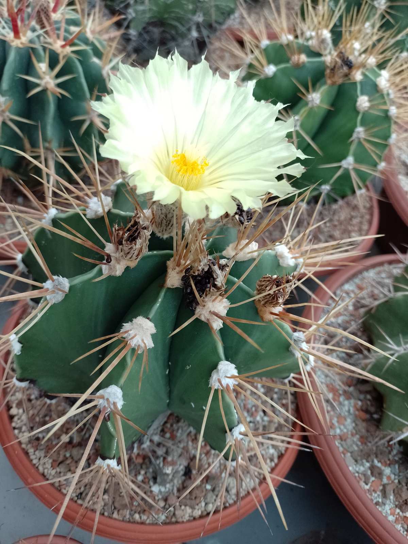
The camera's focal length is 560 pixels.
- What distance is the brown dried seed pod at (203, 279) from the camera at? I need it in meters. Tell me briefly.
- 0.231 m, roughly.
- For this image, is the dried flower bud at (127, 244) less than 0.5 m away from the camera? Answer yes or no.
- yes
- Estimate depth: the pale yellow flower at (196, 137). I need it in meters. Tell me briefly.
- Roughly 0.220 m.
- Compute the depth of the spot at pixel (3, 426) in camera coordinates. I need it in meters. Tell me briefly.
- Approximately 0.321 m.
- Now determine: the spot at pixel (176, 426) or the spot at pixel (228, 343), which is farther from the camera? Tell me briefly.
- The spot at pixel (176, 426) sits farther back.
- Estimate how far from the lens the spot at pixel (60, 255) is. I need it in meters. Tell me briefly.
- The depth is 0.288 m.
